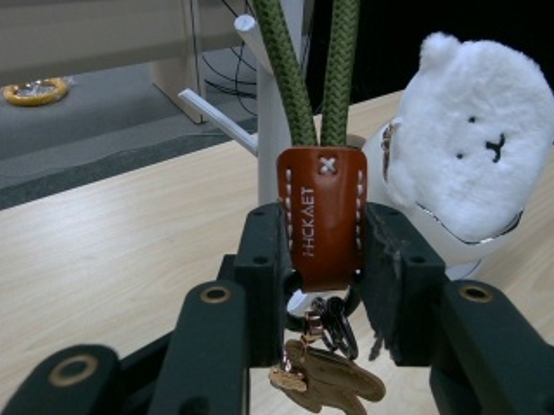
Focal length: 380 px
I'm about to grab the orange tag. How wide is it? Use centimetres. Format: JSON Answer: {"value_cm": 1.9}
From where this photo was taken, how far away is the orange tag? Use centimetres. Format: JSON Answer: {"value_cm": 8.9}
how long the orange tag is? Use centimetres. Format: JSON Answer: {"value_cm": 3.5}
